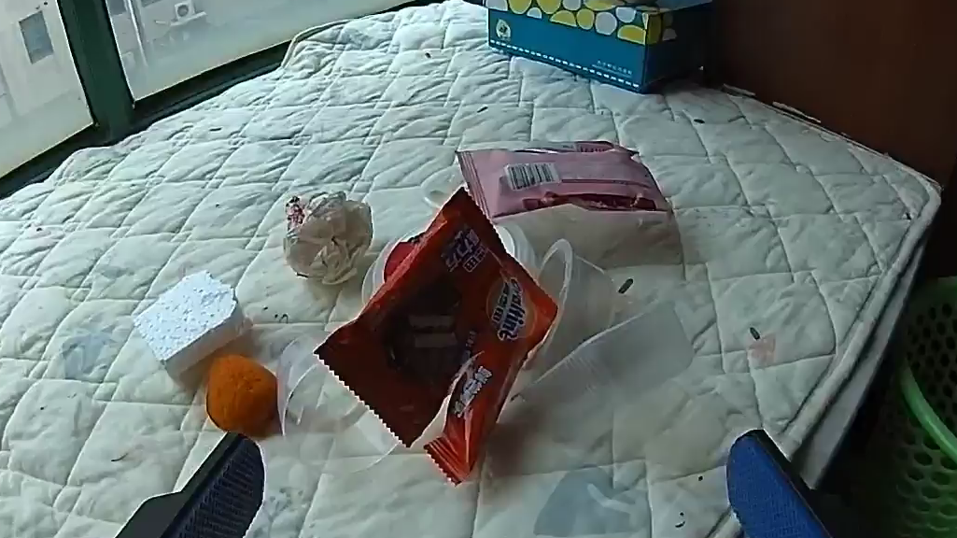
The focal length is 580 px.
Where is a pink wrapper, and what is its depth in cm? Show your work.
Location: (556, 174)
Opposite edges: (465, 182), (652, 175)
Apparent size = √((652 − 465)² + (182 − 175)²) = 187 px
Actual size ≈ 12.1 cm
Distance = focal length × actual size / apparent size = 580 × 12.1 / 187 = 37.5 cm
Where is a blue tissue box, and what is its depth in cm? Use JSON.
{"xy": [556, 17], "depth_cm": 56.3}
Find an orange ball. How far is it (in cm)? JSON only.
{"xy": [240, 389], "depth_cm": 27.1}
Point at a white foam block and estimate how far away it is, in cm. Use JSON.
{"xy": [193, 317], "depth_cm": 30.4}
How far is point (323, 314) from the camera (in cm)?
34.1
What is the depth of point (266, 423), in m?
0.28
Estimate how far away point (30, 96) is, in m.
0.50
